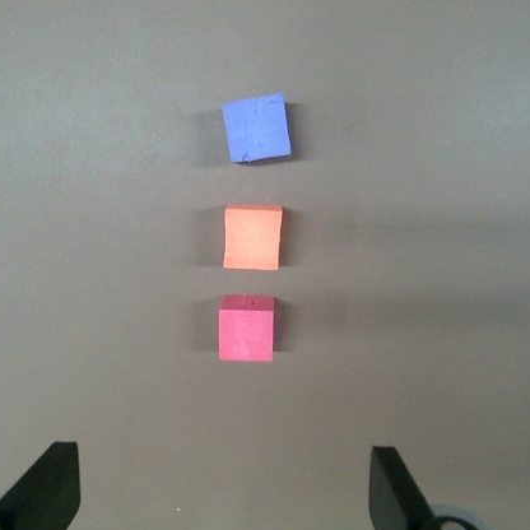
From the tips of the fingers, how far is it to the small matte orange foam-like cube near (252,237) in cm?
37.4

Measure how far the red-pink near (246,329) is from the gripper's fingertips. In cm, please.
38.1

